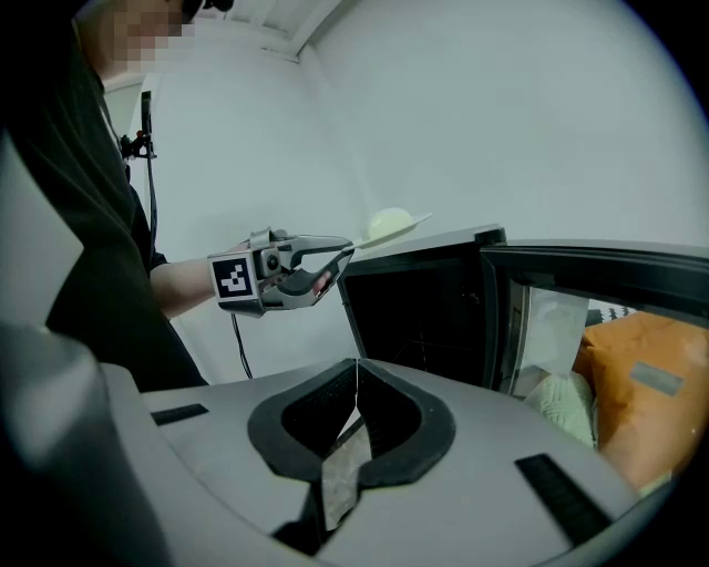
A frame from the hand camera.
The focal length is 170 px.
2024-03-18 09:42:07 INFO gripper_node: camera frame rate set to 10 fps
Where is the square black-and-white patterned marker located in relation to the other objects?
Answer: The marker is on the side of the grey gripper held by the person.
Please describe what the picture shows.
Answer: A person in dark clothing uses a hand-held gripper to hold a pale dish beside a dark, box-shaped appliance with its door open, viewed from another gripper whose black jaws appear in the foreground.
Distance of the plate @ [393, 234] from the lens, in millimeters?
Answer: Around 236 mm.
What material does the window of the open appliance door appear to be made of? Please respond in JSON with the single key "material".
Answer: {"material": "glass"}
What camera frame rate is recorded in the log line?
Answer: The recorded camera frame rate is 10 fps.
